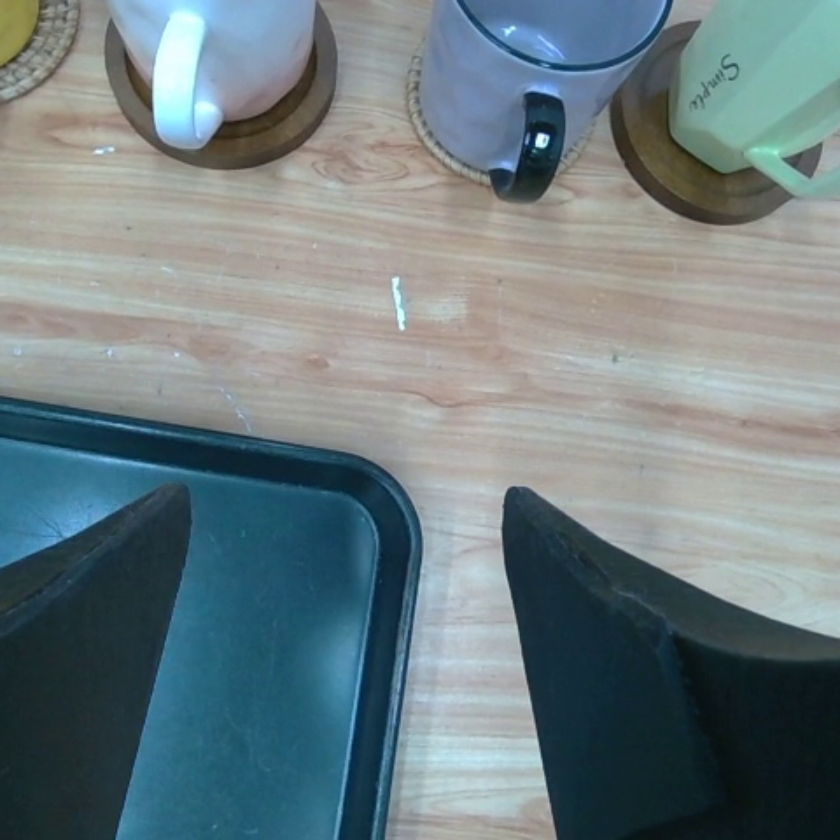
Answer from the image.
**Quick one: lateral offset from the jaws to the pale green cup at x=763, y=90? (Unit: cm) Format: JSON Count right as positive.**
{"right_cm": 16.5}

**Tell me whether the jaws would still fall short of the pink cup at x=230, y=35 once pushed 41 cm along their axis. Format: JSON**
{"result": false}

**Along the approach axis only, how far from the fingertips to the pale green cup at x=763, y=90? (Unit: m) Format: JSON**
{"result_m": 0.197}

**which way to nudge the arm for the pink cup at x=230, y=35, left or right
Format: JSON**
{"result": "left"}

